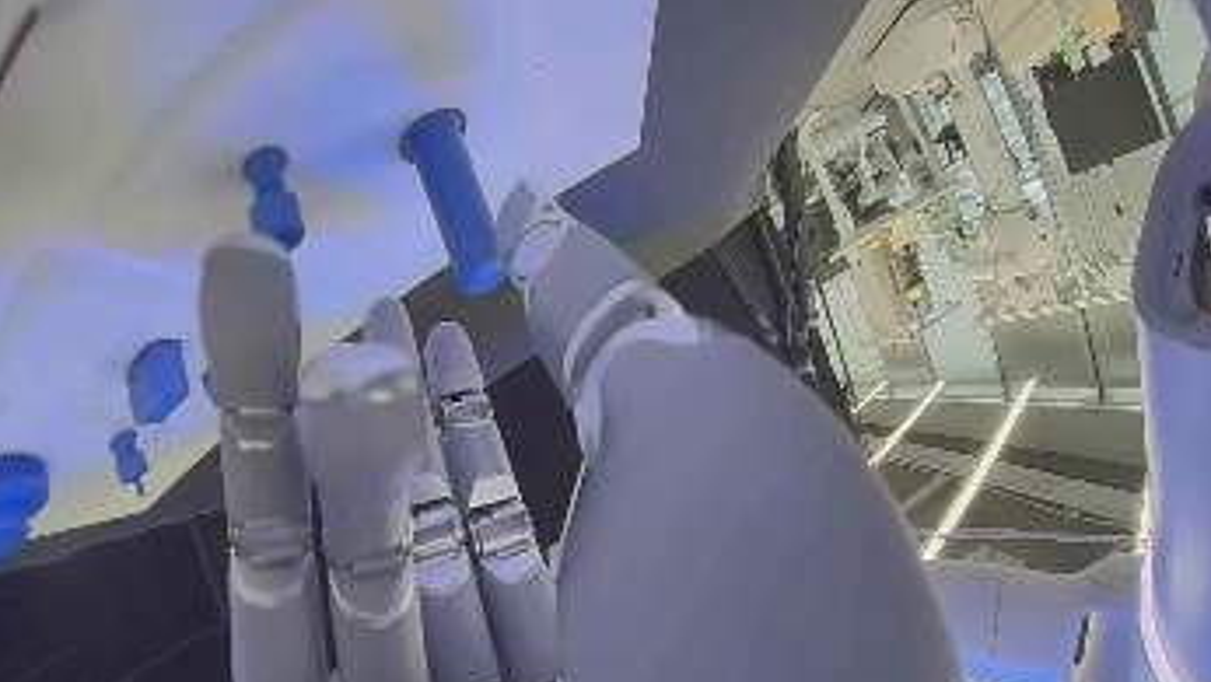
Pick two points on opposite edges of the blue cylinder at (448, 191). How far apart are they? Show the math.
True size: about 4.8 cm
Edges: (427, 113), (476, 292)
Size in pixels = sqrt((476 - 427)^2 + (292 - 113)^2) = 186 px
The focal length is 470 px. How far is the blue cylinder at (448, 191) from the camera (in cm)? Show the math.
Distance from the camera = focal length * true size / size in pixels = 470 * 4.8 / 186 = 12.1 cm
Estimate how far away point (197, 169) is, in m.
0.087
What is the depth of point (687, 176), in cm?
32.9
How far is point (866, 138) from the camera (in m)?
2.869
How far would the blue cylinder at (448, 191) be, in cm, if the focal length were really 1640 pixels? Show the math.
Distance from the camera = focal length * true size / size in pixels = 1640 * 4.8 / 186 = 42.3 cm
